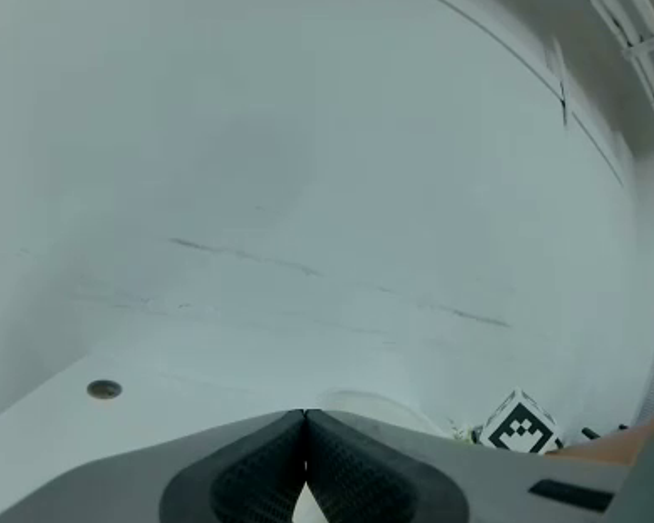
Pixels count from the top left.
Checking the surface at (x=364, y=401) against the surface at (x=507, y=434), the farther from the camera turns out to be the surface at (x=364, y=401).
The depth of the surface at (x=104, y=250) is 45.7 centimeters.
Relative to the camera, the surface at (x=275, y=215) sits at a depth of 56.5 centimeters.
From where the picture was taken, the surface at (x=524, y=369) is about 80.6 centimeters away.
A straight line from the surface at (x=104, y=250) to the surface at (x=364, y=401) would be 74.8 centimeters long.
